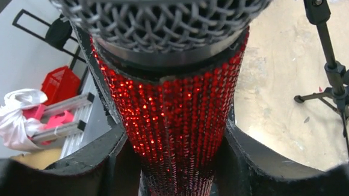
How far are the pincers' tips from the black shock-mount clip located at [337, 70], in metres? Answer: 0.269 m
